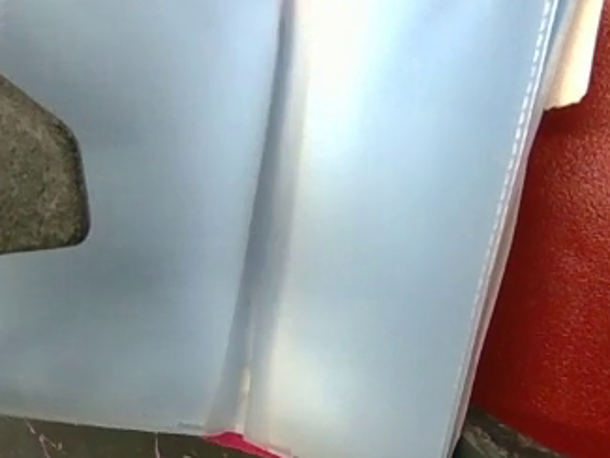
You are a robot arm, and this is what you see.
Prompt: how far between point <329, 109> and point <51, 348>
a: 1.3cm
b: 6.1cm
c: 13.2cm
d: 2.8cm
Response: b

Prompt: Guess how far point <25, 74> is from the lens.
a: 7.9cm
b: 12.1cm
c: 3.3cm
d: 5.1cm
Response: b

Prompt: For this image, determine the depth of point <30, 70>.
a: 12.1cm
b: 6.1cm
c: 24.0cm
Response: a

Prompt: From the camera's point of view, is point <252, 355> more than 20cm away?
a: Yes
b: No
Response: b

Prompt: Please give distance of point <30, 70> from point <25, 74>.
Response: 0.1cm

